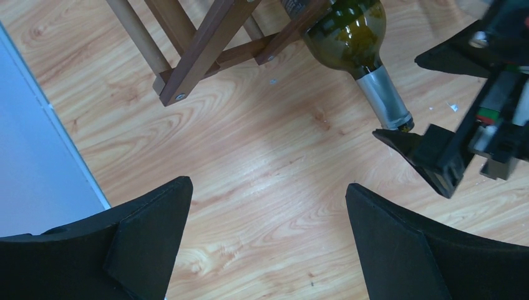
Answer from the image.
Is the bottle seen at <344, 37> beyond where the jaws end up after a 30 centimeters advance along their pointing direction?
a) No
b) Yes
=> a
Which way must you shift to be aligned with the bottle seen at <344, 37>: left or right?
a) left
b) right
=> b
